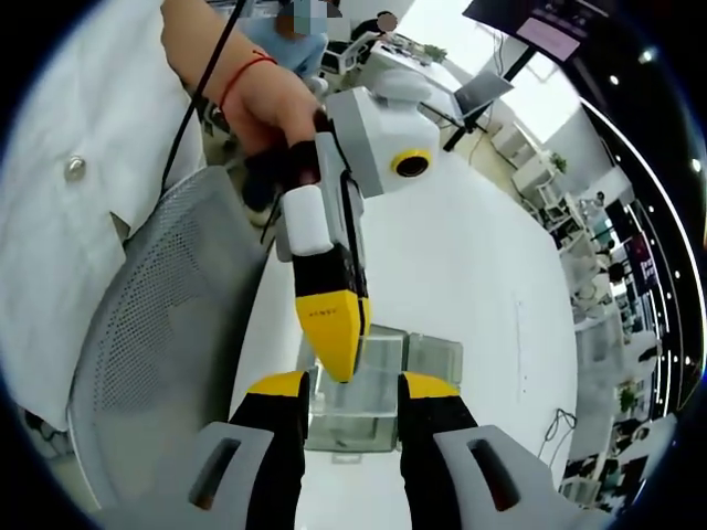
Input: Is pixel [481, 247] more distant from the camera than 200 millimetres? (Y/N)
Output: Y
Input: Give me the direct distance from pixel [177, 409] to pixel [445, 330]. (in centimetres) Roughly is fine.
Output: As the crow flies, pixel [177, 409] to pixel [445, 330] is 40 centimetres.
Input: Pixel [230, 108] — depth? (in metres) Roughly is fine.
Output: From the lens, pixel [230, 108] is about 0.12 metres away.
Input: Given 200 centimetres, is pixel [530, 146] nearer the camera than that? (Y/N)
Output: N
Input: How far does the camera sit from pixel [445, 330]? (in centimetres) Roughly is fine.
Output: The camera is separated from pixel [445, 330] by 37 centimetres.
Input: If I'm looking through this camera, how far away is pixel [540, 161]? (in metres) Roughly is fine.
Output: The z-distance from the camera to pixel [540, 161] is 2.49 metres.
